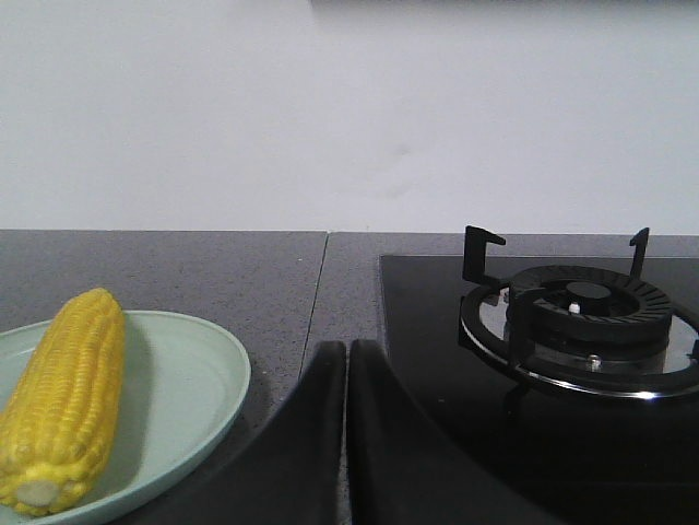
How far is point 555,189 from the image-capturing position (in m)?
0.65

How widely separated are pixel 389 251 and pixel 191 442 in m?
0.34

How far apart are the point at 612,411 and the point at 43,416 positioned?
0.30 meters

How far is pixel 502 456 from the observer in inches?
11.18

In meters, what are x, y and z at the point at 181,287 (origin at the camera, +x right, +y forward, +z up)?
(-0.160, 0.500, -0.038)

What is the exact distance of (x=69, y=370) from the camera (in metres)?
0.27

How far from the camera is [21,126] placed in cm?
62.6

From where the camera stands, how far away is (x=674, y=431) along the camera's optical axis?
11.89 inches

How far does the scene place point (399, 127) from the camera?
2.051 feet

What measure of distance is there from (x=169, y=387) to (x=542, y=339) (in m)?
0.24

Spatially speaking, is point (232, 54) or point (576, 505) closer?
point (576, 505)

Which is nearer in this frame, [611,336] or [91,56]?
[611,336]

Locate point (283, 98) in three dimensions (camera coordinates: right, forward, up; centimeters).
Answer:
(-8.1, 61.5, 16.7)

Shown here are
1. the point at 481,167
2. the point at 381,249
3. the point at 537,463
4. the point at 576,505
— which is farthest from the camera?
the point at 481,167

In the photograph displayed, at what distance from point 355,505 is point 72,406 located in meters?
0.21

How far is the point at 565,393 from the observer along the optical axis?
1.096 ft

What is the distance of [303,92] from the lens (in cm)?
61.3
